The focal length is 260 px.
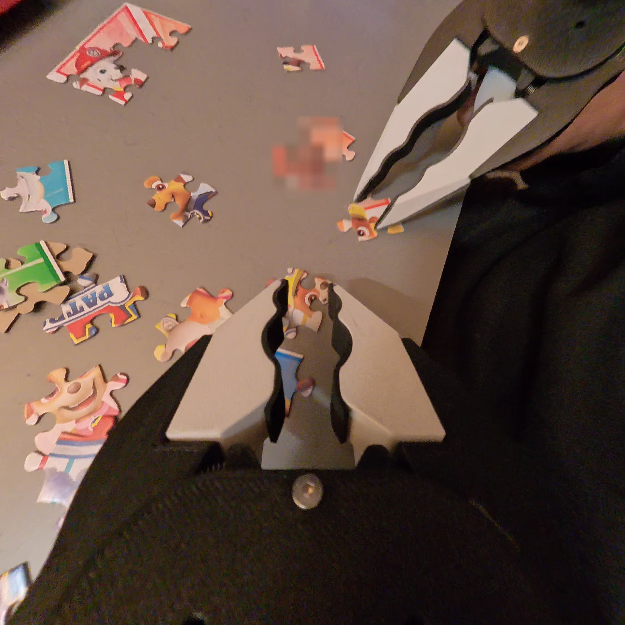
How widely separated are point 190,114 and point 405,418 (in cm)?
27.6

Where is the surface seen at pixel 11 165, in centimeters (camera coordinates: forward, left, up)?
(18.7, 21.5, 10.5)

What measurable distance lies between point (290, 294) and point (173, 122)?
17.8 centimetres

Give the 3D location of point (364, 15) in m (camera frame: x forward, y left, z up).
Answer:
(0.287, -0.057, 0.325)

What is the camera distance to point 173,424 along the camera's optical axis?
0.216 ft

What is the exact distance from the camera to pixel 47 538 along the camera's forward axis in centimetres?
12.8

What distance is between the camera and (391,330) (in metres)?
0.10

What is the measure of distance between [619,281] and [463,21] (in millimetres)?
170

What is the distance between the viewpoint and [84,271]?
0.557 feet

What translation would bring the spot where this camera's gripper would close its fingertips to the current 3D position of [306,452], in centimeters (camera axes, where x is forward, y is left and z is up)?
(0.0, 0.3, -9.6)

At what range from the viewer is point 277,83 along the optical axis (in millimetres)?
242

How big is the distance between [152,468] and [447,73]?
0.23 meters

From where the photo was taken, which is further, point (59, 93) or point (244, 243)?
point (59, 93)

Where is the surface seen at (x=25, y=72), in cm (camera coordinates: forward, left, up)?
(21.3, 23.3, 19.6)

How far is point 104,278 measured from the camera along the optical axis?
0.17 metres

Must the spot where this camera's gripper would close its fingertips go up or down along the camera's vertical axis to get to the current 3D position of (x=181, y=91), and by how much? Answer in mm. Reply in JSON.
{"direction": "up", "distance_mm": 176}

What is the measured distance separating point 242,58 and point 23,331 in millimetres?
286

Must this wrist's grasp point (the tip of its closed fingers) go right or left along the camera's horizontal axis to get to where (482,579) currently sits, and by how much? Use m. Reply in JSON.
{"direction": "right", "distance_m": 0.026}

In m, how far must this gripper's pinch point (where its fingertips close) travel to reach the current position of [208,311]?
0.07

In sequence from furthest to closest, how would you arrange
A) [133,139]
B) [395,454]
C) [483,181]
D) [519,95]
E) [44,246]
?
[483,181], [133,139], [44,246], [519,95], [395,454]

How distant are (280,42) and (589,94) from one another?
26.5cm

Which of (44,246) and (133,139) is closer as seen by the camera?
(44,246)

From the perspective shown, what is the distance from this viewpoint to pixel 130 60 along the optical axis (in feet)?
0.76

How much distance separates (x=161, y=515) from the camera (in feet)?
0.15

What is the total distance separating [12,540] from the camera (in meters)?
0.13

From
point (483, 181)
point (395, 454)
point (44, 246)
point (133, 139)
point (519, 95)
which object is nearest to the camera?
point (395, 454)

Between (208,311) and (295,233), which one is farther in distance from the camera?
(295,233)
